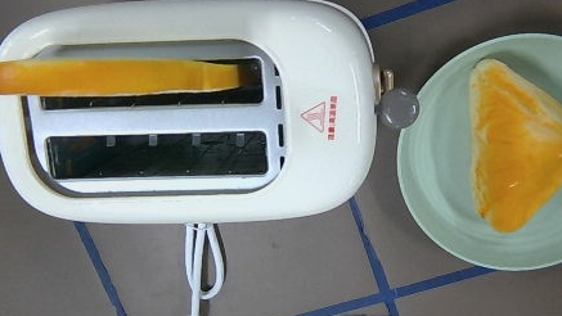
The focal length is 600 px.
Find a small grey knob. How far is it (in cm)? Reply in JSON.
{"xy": [399, 108], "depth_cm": 34.8}
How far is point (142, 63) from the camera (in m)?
0.27
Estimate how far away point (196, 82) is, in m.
0.28
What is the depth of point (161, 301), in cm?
56.3
